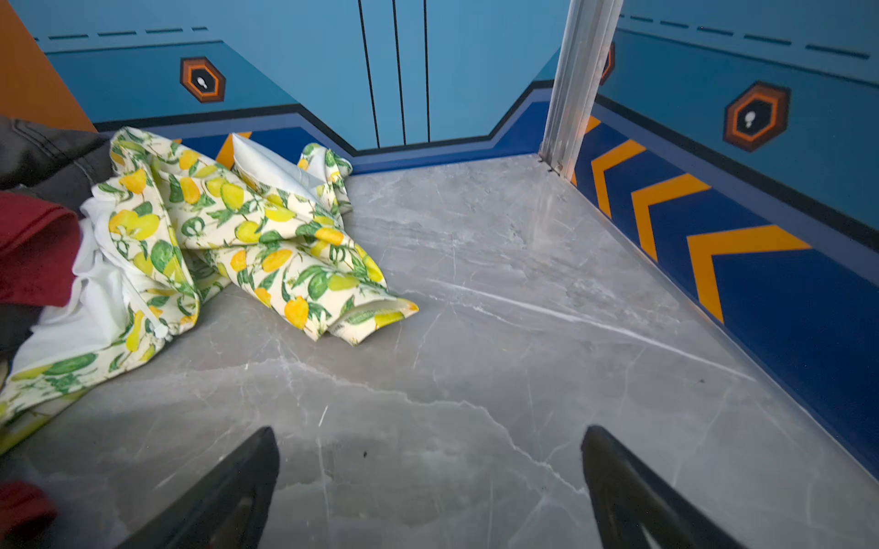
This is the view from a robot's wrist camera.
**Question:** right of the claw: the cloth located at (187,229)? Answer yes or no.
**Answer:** No

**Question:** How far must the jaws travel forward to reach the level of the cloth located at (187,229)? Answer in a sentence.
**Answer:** The forward distance from the fingertips along the gripper's pointing direction to the cloth located at (187,229) is 18.1 cm.

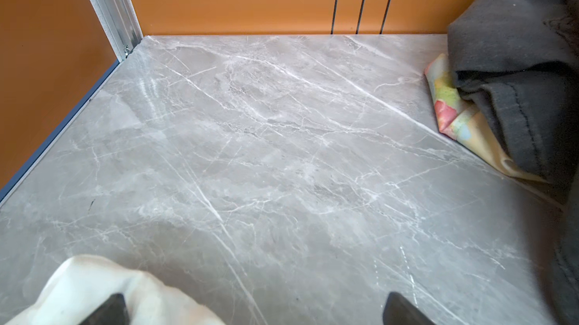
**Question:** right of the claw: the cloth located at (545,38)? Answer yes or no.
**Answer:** Yes

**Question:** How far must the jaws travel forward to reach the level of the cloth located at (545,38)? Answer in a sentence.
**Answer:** The forward distance from the fingertips along the gripper's pointing direction to the cloth located at (545,38) is 14.6 cm.

